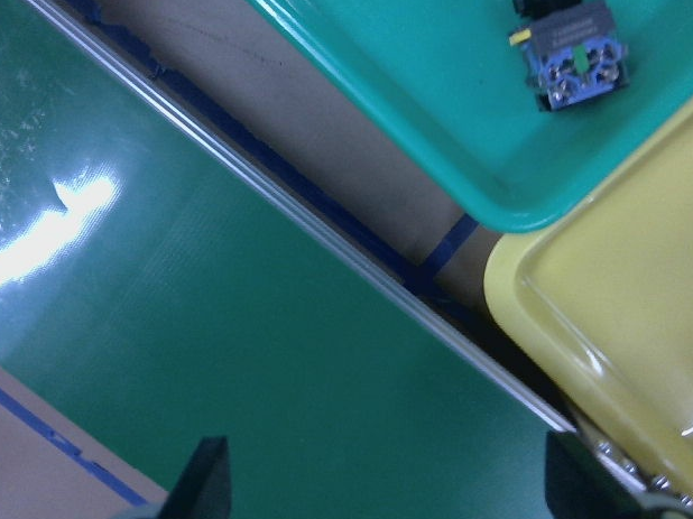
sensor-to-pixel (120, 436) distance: 250 mm
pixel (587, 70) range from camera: 221 mm
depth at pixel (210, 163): 216 mm
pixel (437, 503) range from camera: 240 mm
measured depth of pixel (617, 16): 244 mm
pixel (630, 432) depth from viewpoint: 262 mm
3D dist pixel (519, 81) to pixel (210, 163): 152 mm
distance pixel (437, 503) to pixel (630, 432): 107 mm
